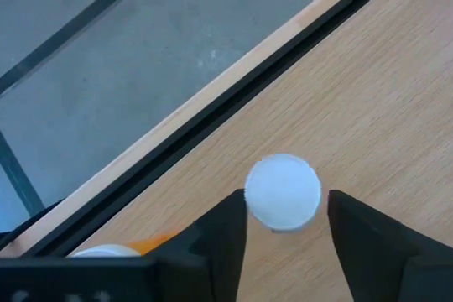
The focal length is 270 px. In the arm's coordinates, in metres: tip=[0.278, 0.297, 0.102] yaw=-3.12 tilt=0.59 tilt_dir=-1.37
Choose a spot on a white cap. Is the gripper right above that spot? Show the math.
White cap: pixel (283, 184)
Where the gripper would land: (289, 200)
Error right in the image ≈ -0.002 m
Error up in the image ≈ 0.004 m
Image right, in the arm's axes = (cos(yaw), sin(yaw)) = (cos(-3.12), sin(-3.12)) = (-1.000, -0.022)
Image up, in the arm's axes = (-sin(yaw), cos(yaw)) = (0.022, -1.000)
Move = error right × image right + error up × image up = -0.002 × (-1.000, -0.022) + 0.004 × (0.022, -1.000) = (0.002, -0.004) m
Goal = tip + move = (0.278, 0.297) + (0.002, -0.004) = (0.280, 0.293) m
Distance to move = √(0.002² + (-0.004)²) = 0.004 m
Lined up (within 0.02 m)? 0.004 < 0.02, so yes
